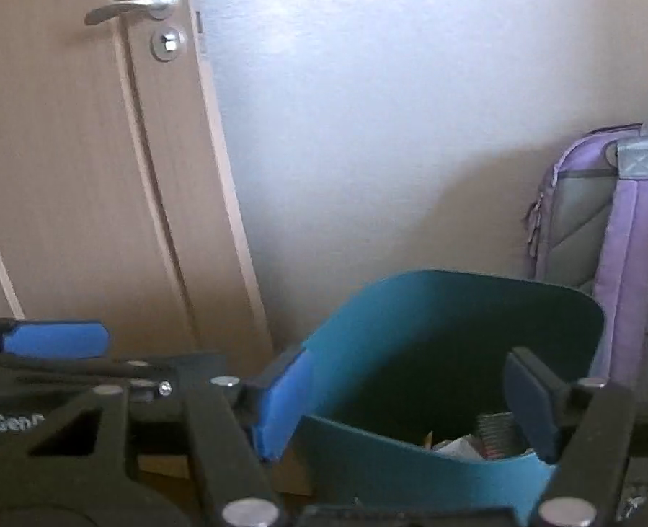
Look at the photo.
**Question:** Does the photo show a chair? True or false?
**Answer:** false

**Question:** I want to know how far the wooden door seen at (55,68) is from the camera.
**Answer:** 77.1 centimetres

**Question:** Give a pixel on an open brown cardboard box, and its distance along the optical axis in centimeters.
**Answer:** The camera can't see the open brown cardboard box from here.

